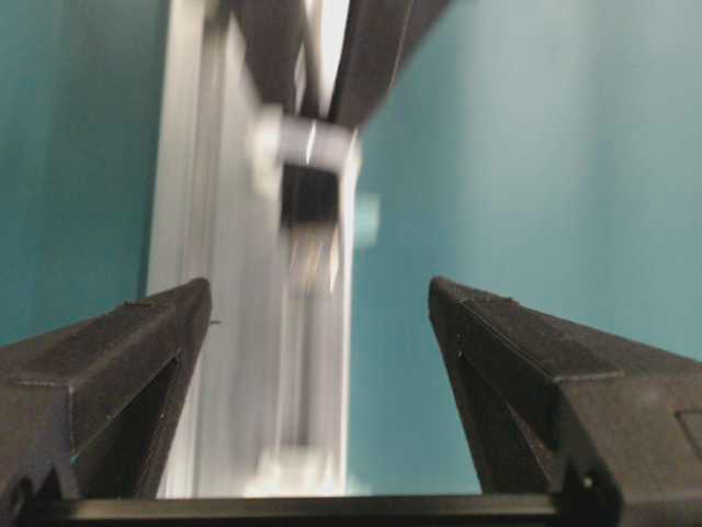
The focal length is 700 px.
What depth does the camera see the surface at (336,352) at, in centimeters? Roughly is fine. Approximately 21 centimeters.
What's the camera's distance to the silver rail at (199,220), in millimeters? 211 millimeters or so.
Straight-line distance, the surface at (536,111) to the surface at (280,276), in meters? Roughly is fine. Looks like 0.11 meters.
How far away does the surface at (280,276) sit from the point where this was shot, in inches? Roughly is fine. Depth: 8 inches.
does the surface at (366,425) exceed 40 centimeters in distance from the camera no
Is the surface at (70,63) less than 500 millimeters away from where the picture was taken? yes
